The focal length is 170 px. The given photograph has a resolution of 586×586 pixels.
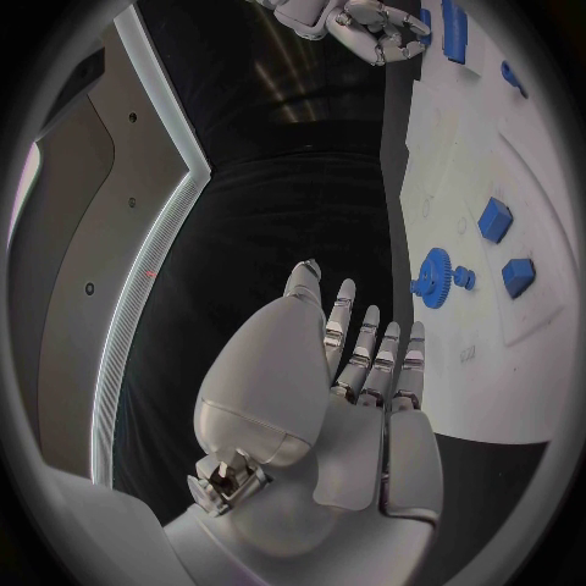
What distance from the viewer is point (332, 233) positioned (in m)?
0.750

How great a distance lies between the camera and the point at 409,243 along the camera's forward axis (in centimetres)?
25.1

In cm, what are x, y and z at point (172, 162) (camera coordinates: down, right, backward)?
(-94.9, -111.3, -107.2)

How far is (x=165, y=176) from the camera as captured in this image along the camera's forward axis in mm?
1047

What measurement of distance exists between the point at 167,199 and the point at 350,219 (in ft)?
5.014

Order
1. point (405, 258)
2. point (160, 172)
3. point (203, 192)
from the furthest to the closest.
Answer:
point (203, 192), point (160, 172), point (405, 258)

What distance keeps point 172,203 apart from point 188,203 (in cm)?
16.2

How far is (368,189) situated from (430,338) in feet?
2.790

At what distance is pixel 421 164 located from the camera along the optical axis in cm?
18.0

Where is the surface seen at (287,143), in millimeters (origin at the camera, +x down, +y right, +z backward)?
(-960, -57, -1109)

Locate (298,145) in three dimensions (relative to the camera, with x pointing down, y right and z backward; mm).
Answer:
(-932, 31, -1102)

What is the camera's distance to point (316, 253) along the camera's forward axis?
2.405 ft

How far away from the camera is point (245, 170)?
4.197 ft

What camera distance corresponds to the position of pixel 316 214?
82.6cm

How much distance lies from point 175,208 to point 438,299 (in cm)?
175.8

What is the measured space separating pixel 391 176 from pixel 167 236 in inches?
63.69

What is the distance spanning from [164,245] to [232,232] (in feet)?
2.512

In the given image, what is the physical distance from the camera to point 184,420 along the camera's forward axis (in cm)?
58.9

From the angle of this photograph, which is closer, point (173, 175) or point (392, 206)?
point (392, 206)

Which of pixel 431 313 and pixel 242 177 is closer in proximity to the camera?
pixel 431 313

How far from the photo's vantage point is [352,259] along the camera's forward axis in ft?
2.197

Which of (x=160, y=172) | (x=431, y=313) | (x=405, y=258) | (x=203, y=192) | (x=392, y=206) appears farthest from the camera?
(x=203, y=192)

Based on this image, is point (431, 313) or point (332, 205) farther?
point (332, 205)
